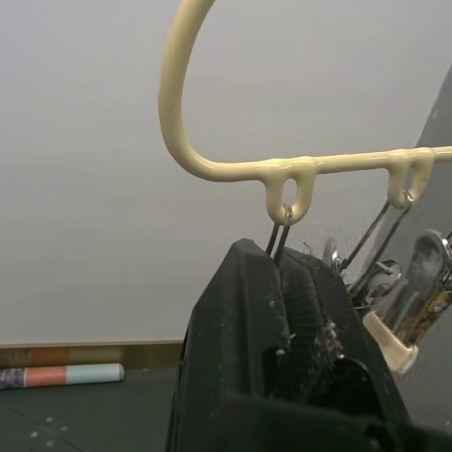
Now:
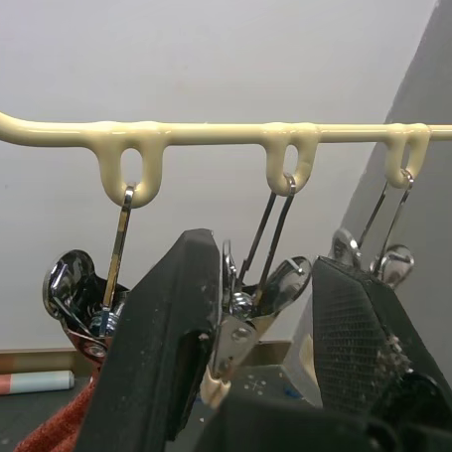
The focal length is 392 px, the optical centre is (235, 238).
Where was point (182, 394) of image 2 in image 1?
on the gripper
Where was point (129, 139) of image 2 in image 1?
moved
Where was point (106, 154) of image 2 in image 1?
moved
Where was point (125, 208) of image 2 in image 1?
moved
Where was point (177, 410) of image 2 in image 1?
on the gripper
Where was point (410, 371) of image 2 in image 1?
on the gripper
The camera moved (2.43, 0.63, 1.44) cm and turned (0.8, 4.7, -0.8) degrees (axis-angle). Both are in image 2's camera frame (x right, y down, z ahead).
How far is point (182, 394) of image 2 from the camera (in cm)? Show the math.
Match in image 1: it moves with the camera, so can't triangulate
Estimated depth ~ 6.5 cm
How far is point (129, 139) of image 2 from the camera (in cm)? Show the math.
Match in image 1: it moved, so can't triangulate
Estimated depth ~ 12.0 cm
